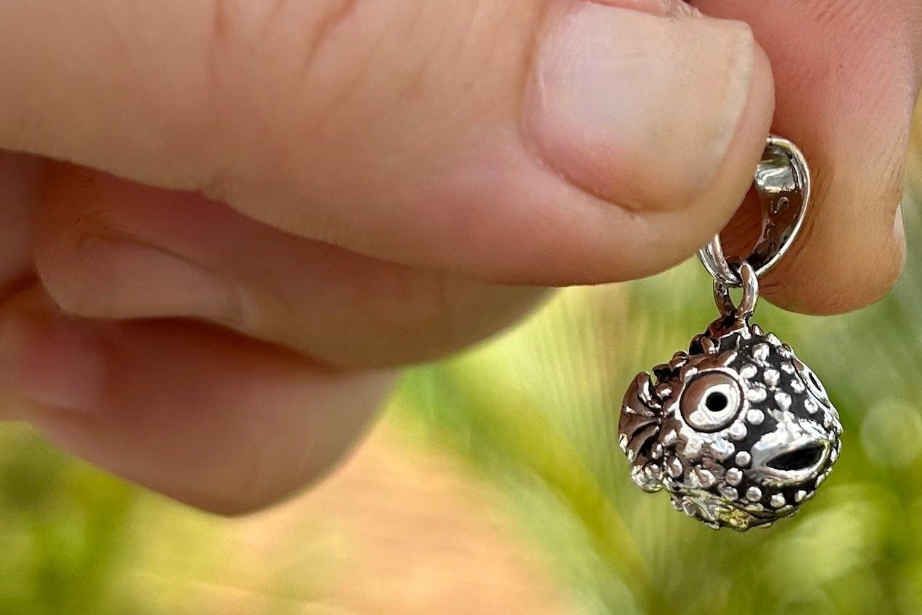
[request] Can u tell how long the puffer fish pendant at x=736, y=390 is
[reply] Looks like 2.0 cm.
[request] width of the puffer fish pendant at x=736, y=390?
[reply] Probably around 1.0 cm.
